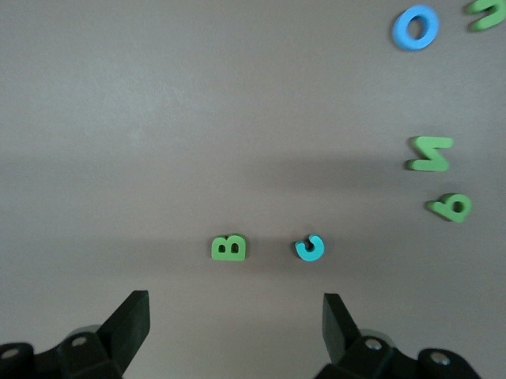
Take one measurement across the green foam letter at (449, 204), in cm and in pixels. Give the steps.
Real size ~ 2.4 cm
Edges: (442, 217), (456, 194)
Size in the image = sqrt((456 - 442)**2 + (217 - 194)**2) = 27 px
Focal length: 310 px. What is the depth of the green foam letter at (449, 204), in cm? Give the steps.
Distance from the camera = focal length * real size / size in the image = 310 * 2.4 / 27 = 27.6 cm
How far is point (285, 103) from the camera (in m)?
0.266
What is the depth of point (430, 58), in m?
0.261
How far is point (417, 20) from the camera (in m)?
0.255
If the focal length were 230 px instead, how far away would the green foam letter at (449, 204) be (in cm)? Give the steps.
Distance from the camera = focal length * real size / size in the image = 230 * 2.4 / 27 = 20.4 cm
